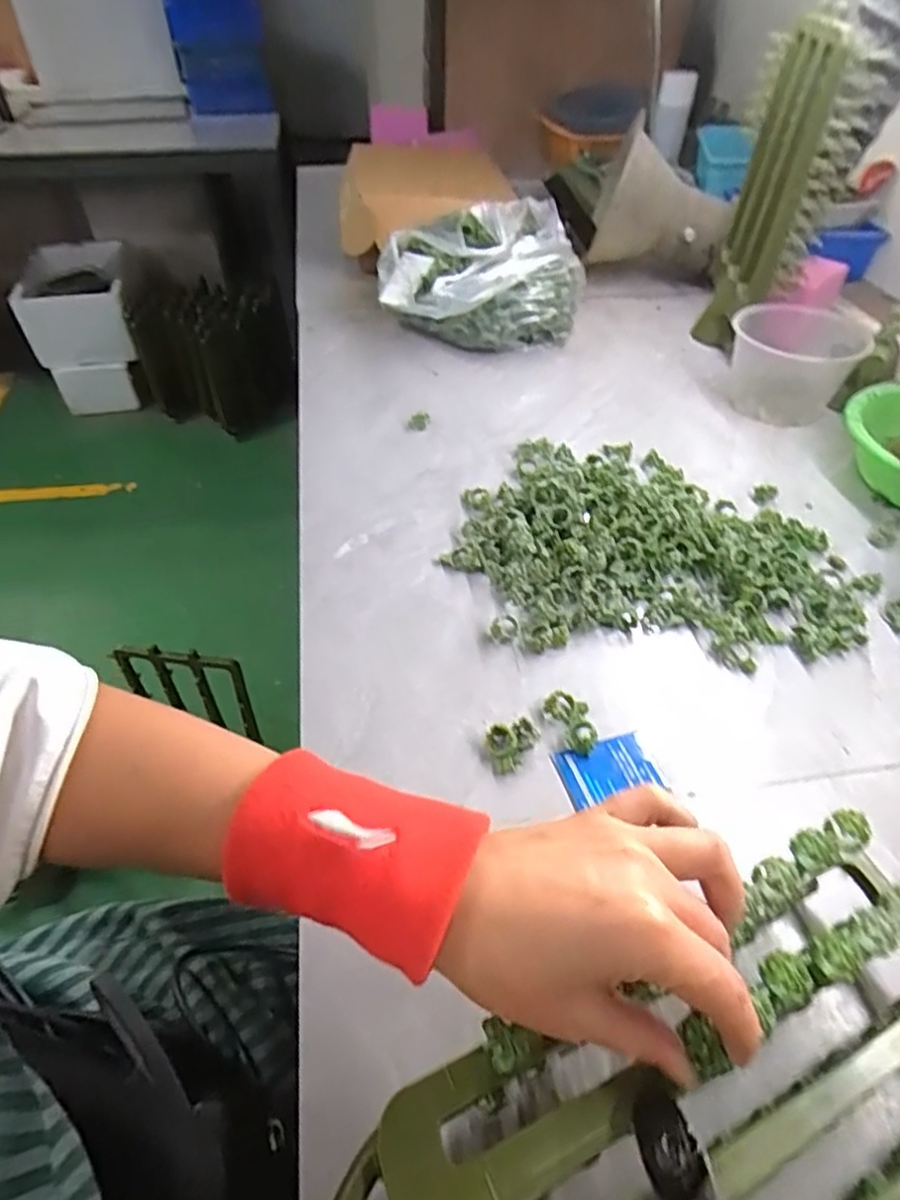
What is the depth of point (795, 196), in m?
0.756
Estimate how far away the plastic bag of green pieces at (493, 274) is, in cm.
85.6
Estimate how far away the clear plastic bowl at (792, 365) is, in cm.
73.5
